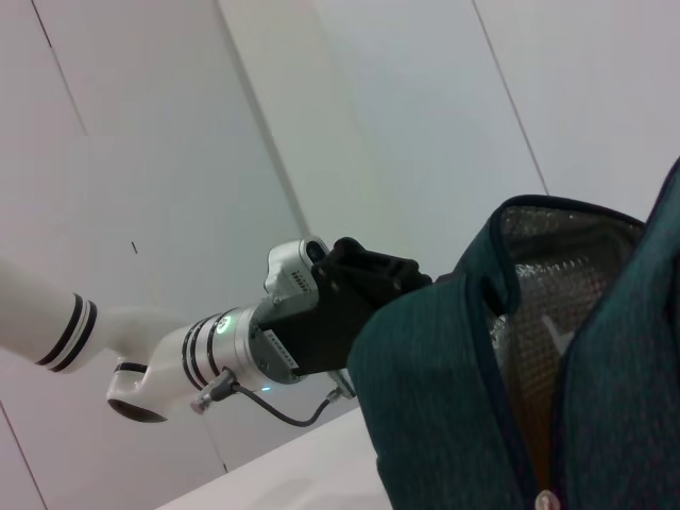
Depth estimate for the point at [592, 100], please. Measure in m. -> 0.7 meters
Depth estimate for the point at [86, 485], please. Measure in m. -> 1.4 meters
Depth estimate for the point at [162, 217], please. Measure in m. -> 1.5 meters
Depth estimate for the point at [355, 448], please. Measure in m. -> 0.6 meters
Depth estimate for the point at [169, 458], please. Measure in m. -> 1.4 meters
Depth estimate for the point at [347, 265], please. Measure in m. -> 0.3 meters
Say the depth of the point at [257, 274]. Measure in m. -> 1.5 meters
